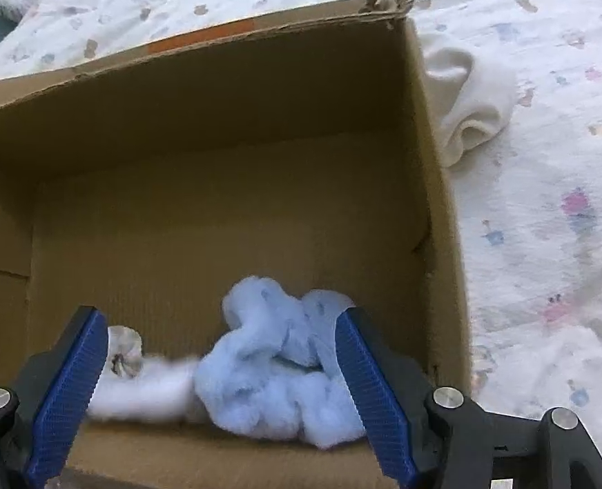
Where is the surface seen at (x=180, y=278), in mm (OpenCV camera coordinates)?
(-74, 22, 257)

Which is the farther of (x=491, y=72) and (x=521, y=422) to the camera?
(x=491, y=72)

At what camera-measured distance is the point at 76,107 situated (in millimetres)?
198

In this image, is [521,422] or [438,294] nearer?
[521,422]

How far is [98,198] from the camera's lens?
27.9cm

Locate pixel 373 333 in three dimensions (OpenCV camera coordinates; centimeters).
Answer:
(1.9, 2.3, 10.6)

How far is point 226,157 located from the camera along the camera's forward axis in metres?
0.269

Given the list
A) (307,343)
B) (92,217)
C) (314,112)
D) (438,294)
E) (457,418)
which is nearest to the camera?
(457,418)

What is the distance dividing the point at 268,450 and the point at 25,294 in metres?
0.218

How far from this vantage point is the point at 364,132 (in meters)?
0.255

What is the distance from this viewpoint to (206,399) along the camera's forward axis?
0.185m

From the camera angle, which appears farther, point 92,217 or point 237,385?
point 92,217

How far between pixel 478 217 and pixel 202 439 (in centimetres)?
21.0

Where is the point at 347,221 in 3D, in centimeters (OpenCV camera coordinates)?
(2.7, -1.3, 24.8)

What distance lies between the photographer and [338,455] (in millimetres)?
171

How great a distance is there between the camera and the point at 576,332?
215 mm

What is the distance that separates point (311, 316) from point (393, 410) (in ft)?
0.426

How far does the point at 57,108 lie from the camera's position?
0.195 metres

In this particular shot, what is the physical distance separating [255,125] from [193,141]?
1.71 inches

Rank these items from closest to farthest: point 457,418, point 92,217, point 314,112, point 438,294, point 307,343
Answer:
point 457,418, point 438,294, point 307,343, point 314,112, point 92,217

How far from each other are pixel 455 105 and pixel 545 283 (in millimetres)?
123

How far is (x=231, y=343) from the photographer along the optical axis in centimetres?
18.7

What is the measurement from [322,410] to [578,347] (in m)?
0.159
